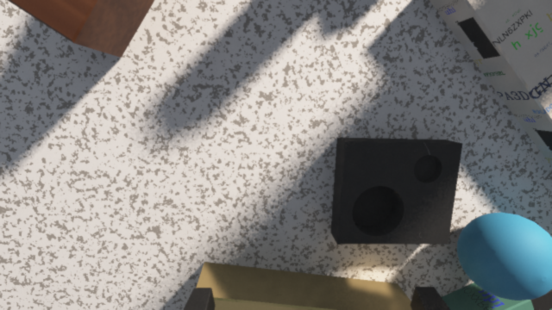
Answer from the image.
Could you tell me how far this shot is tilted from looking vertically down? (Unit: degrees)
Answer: 11
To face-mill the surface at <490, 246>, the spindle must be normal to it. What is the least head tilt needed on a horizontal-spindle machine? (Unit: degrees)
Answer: 26
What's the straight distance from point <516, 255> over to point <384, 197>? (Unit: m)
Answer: 0.065
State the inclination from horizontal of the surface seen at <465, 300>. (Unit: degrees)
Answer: 90
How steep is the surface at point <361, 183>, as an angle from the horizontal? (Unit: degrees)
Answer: 0
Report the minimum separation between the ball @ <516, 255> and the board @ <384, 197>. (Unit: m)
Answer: 0.006
